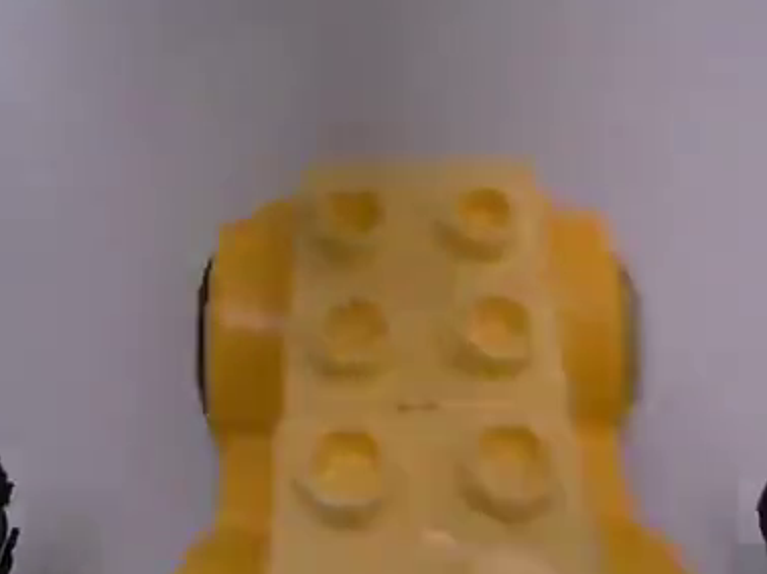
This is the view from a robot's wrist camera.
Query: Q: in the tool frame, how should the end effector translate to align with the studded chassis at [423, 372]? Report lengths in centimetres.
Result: 0.4 cm to the right, 1.5 cm up.
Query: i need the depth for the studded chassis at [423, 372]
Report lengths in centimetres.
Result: Roughly 9.1 cm.
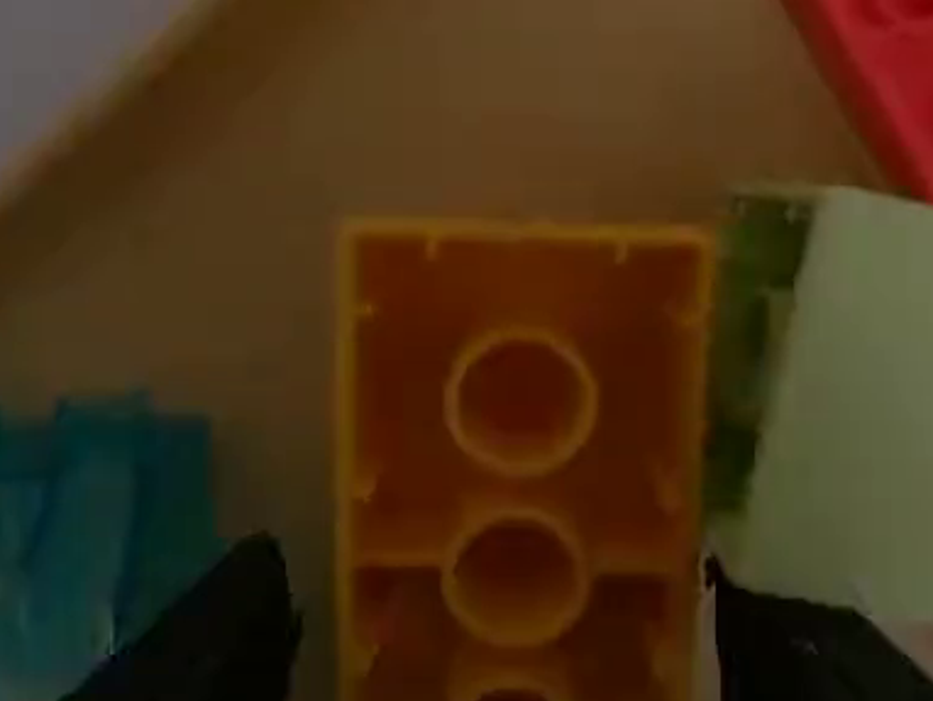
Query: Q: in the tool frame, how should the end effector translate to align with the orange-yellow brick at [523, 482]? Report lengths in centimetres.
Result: 0.1 cm to the right, 1.8 cm up.
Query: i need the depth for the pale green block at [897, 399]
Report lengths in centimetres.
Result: Roughly 7.4 cm.
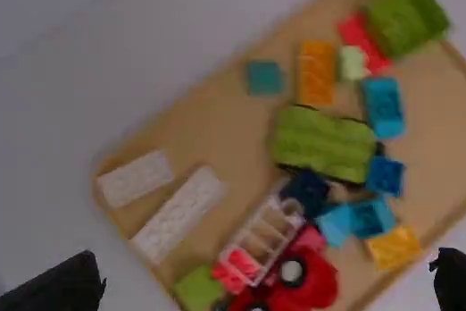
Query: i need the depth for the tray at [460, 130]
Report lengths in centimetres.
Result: Roughly 37.4 cm.
